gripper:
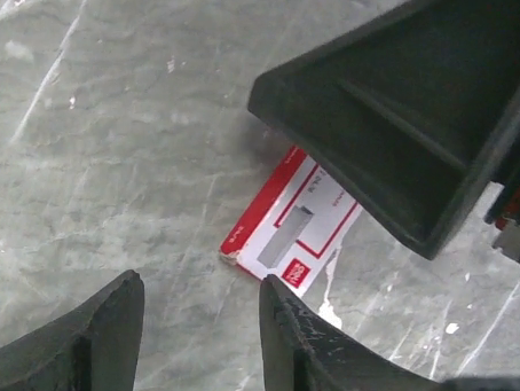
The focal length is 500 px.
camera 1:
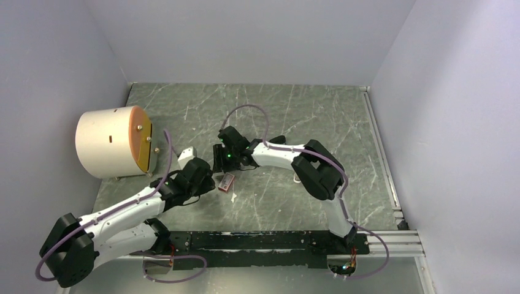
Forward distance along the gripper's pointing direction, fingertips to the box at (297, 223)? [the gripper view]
about 46 mm
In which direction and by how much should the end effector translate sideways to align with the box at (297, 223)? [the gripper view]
right 37 mm
